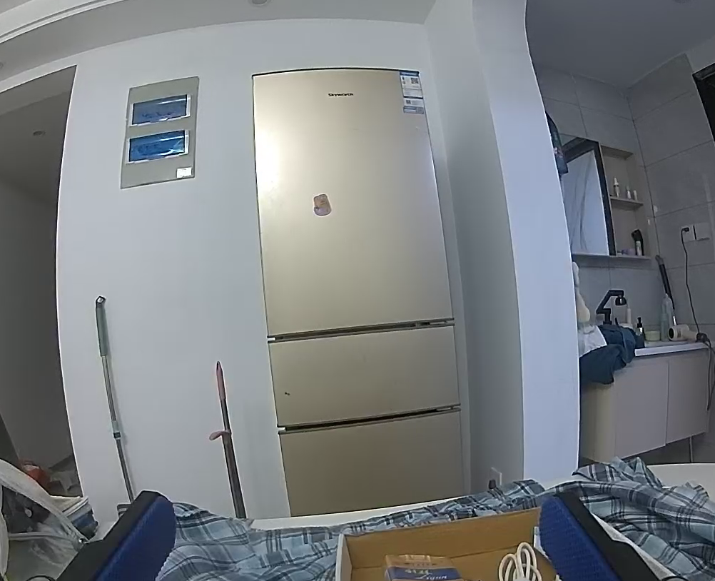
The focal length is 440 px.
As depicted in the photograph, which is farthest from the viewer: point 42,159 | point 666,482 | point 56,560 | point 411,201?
point 42,159

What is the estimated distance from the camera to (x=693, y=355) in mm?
1444

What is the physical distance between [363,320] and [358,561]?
868 millimetres

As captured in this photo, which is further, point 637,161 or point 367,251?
point 637,161

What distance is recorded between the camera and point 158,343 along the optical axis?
160.0 centimetres

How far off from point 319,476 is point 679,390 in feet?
4.87

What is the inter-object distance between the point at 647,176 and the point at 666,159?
6.96 inches

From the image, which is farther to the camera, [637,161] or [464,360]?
[637,161]

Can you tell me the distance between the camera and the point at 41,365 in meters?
2.87

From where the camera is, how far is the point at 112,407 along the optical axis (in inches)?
60.04

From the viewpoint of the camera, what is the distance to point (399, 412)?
1.19 metres

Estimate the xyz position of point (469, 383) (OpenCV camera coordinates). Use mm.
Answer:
(475, 384, 1778)

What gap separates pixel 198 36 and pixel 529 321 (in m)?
1.92

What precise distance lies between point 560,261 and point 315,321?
86.5 centimetres

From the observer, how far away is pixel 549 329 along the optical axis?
1375 mm

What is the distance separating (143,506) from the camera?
0.285 feet

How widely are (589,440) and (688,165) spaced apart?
151.7 centimetres

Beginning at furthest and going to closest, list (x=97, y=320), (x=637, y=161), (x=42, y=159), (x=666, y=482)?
(x=42, y=159) → (x=637, y=161) → (x=97, y=320) → (x=666, y=482)

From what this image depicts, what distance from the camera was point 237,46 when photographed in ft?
5.85

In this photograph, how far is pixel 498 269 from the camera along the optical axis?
1501mm

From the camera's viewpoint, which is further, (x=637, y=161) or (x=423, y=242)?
(x=637, y=161)

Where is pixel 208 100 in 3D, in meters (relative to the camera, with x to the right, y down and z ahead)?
(-0.641, -0.857, 1.734)

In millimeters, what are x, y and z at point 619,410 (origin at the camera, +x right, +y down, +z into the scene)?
(967, 402, 1365)
